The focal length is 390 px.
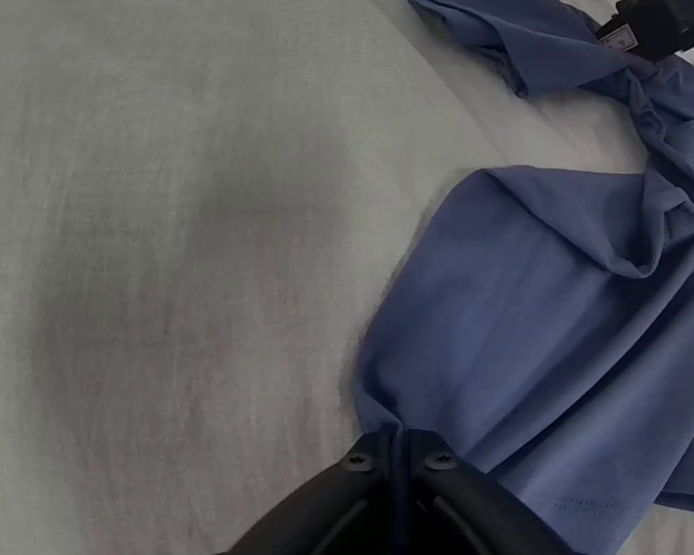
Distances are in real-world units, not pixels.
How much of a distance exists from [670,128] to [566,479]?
0.242m

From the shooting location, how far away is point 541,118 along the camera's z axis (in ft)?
0.549

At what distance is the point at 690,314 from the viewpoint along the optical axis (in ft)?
0.474

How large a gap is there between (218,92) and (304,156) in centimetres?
4.3

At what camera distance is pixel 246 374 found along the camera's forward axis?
0.350ft

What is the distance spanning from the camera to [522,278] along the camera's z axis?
138 millimetres

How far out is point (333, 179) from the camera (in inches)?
5.08

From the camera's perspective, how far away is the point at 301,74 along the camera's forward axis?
0.462ft

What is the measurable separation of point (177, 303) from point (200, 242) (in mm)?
19

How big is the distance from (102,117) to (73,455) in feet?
0.366

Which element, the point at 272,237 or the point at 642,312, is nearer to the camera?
the point at 272,237

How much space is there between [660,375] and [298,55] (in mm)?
213

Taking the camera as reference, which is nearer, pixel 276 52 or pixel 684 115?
pixel 276 52

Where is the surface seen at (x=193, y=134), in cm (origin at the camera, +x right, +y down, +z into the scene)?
(-5.4, -4.8, 12.4)

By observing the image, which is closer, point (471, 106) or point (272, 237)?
point (272, 237)

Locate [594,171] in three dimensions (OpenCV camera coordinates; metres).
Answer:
(0.124, -0.053, 0.167)

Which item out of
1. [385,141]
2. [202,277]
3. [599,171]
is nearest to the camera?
[202,277]

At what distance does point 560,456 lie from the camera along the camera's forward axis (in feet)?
0.404

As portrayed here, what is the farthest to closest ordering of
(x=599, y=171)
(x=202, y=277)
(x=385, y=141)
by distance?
(x=599, y=171) > (x=385, y=141) > (x=202, y=277)

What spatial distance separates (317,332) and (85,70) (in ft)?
0.459

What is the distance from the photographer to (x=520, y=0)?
185mm

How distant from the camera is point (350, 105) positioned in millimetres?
140

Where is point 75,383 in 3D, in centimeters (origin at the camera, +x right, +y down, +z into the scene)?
(-7.9, 3.1, 9.4)
